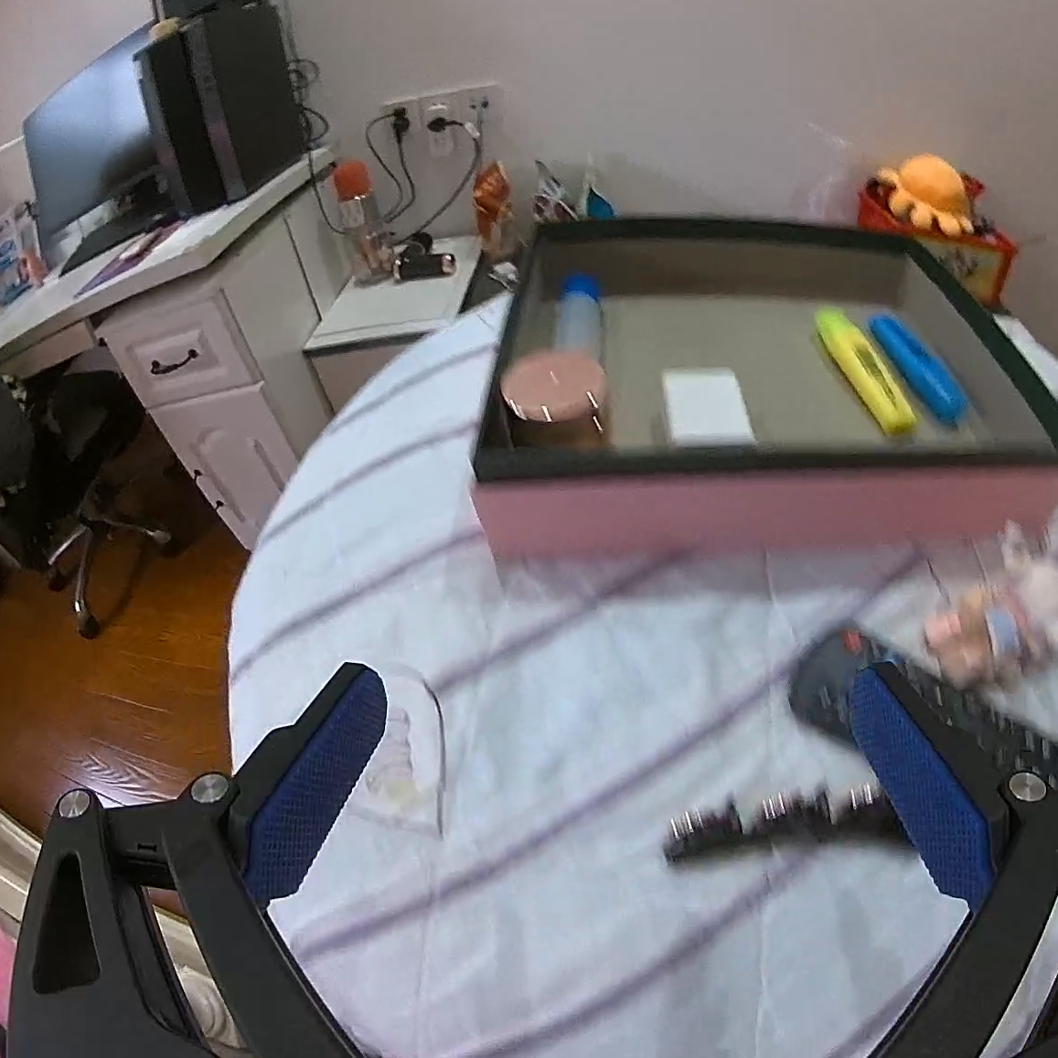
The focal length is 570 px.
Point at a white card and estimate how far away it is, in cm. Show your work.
Pixel: (708, 407)
Edges: (665, 408), (745, 405)
Apparent size = √((745 − 665)² + (408 − 405)²) = 80 px
True size ≈ 3.9 cm
Distance from the camera = focal length × true size / apparent size = 570 × 3.9 / 80 = 27.8 cm
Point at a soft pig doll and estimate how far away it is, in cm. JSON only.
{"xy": [1002, 625], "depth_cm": 18.0}
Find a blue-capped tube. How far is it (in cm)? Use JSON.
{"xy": [582, 320], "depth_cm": 31.5}
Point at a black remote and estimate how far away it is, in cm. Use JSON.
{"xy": [819, 689], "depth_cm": 18.8}
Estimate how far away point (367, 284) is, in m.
1.001
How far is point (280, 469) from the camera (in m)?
0.907
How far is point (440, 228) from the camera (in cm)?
108.6
